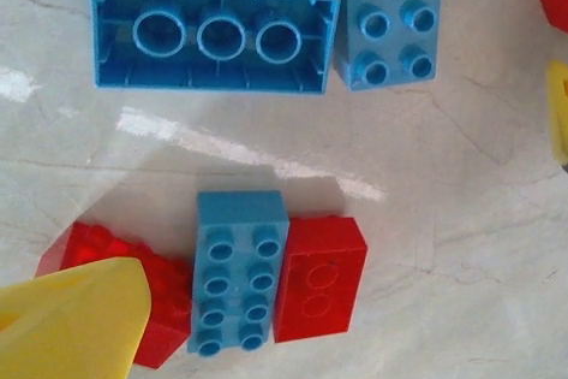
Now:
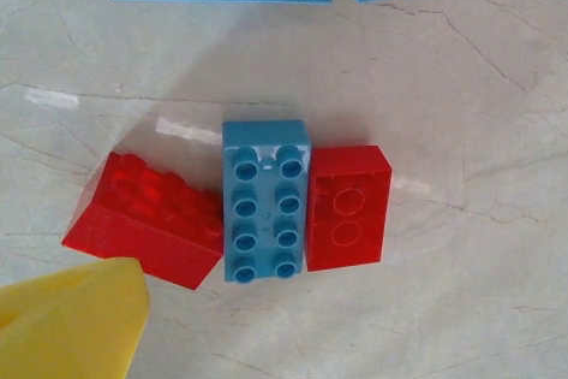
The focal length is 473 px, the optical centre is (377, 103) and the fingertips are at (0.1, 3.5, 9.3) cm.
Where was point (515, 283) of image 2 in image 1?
[472, 338]
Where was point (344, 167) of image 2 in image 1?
[320, 245]
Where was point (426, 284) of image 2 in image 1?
[388, 341]
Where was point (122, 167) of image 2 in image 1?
[87, 241]
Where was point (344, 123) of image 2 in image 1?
[320, 194]
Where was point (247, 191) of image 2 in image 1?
[220, 270]
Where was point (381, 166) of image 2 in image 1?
[357, 245]
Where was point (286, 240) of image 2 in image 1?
[255, 314]
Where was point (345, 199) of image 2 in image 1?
[318, 274]
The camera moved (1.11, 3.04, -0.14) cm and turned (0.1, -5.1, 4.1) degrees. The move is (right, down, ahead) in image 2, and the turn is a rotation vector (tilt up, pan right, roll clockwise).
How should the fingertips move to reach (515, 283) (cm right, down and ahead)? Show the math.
Match in image 1: (472, 338)
Lens distortion: small
Corrected for the turn = (472, 338) rotated by (-0.1, 5.1, -4.1) degrees = (534, 336)
Shift in y = 336 - 283 = 53 px
Pixels from centre = 336 - 103 = 233 px
Depth = (focal length * move down - pixels from centre * move ahead) / shift = (473 * 3.04 - 233 * (-0.14)) / 53 = (1437.92 - (-32.62)) / 53 = 1470.54 / 53 = 27.7 cm
Right of the camera = (x - centre x) * depth / focal length = (515 - 377) * 27.7 / 473 = 8.1 cm
Down from the camera = (y - centre y) * depth / focal length = (283 - 103) * 27.7 / 473 = 10.5 cm
Offset = (right, down, depth) - fingertips = (8.1, 10.5, 27.7) - (0.1, 3.5, 9.3) = (8.0, 7.0, 18.4) cm
Between the fingers? no
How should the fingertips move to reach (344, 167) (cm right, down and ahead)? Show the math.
Match in image 1: (320, 245)
Lens distortion: small
Corrected for the turn = (320, 245) rotated by (-0.1, 5.1, -4.1) degrees = (373, 247)
Shift in y = 247 - 167 = 80 px
Pixels from centre = 247 - 103 = 144 px
Depth = (focal length * move down - pixels from centre * move ahead) / shift = (473 * 3.04 - 144 * (-0.14)) / 80 = (1437.92 - (-20.16)) / 80 = 1458.08 / 80 = 18.2 cm
Right of the camera = (x - centre x) * depth / focal length = (344 - 377) * 18.2 / 473 = -1.3 cm
Down from the camera = (y - centre y) * depth / focal length = (167 - 103) * 18.2 / 473 = 2.5 cm
Offset = (right, down, depth) - fingertips = (-1.3, 2.5, 18.2) - (0.1, 3.5, 9.3) = (-1.4, -1.0, 8.9) cm
Between the fingers? no
